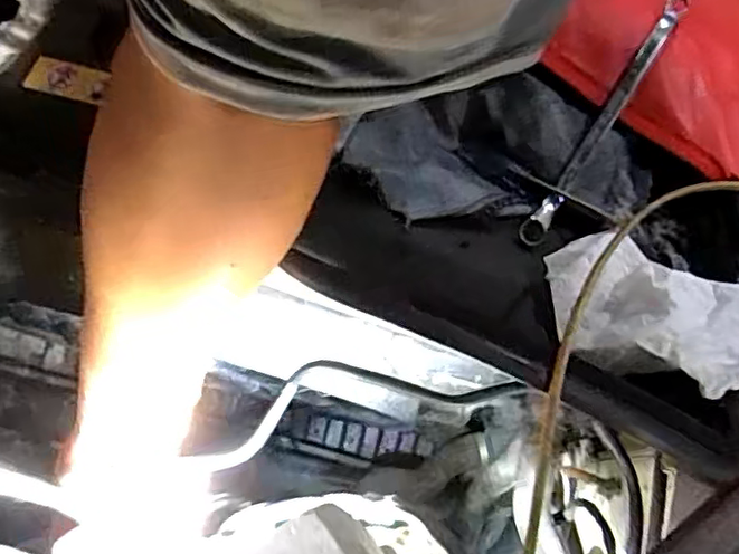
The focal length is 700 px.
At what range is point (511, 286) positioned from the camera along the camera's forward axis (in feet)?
1.24

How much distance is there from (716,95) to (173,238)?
315 mm

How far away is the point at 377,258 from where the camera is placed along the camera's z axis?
36.9cm

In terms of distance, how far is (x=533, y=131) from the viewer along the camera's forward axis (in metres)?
0.41

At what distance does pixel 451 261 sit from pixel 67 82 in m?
0.26

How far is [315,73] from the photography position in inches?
9.89

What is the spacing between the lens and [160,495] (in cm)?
45.5

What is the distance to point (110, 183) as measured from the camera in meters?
0.29

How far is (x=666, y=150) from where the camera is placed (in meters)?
0.40

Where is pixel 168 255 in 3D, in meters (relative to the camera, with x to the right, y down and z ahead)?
(-0.083, -0.009, 0.294)

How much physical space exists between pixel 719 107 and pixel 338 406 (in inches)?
17.63

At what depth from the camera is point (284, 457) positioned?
86.0 centimetres

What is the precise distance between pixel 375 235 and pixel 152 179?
0.14 meters

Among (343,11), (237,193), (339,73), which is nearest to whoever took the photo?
(343,11)

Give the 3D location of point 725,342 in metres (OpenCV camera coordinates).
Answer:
(0.175, 0.032, 0.335)

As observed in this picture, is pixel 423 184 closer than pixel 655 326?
No

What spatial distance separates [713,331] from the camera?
0.34 metres

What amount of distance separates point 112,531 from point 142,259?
0.22 meters

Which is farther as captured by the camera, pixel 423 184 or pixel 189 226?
pixel 423 184

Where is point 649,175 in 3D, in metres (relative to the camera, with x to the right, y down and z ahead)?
(0.164, -0.059, 0.405)

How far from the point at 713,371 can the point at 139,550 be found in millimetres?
351

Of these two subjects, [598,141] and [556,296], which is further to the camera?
[598,141]

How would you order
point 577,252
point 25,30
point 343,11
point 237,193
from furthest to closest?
point 25,30, point 577,252, point 237,193, point 343,11
